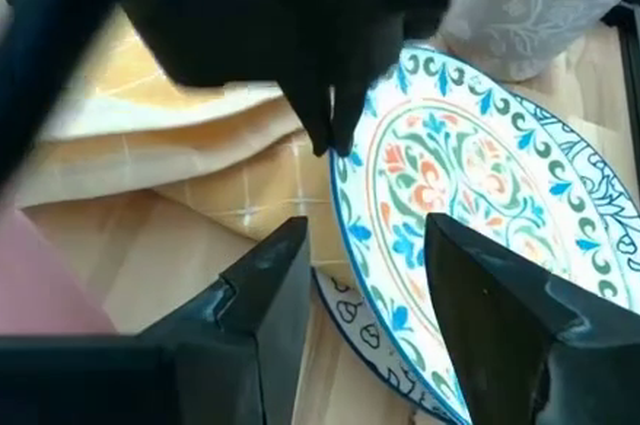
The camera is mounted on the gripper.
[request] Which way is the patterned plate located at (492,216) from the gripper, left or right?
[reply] The side of the gripper that the patterned plate located at (492,216) is on is the right.
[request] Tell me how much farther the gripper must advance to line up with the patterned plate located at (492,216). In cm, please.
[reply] The forward distance from the fingertips along the gripper's axis to the patterned plate located at (492,216) is 15.0 centimetres.
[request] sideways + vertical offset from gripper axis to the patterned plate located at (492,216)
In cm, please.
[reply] The sideways and vertical offset from the gripper's axis to the patterned plate located at (492,216) is 8.9 centimetres to the right and 7.0 centimetres down.
